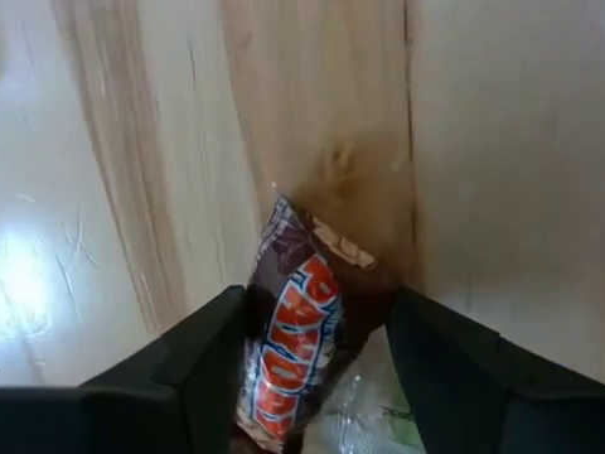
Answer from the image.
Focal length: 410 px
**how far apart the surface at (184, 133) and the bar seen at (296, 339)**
It comes to 0.059 m.

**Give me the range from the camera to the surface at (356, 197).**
About 0.101 m from the camera.

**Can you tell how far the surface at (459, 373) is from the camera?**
It's about 0.072 m away.

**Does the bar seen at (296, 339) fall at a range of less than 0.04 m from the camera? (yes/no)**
No.

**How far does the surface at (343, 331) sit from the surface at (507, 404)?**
Just about 0.042 m.

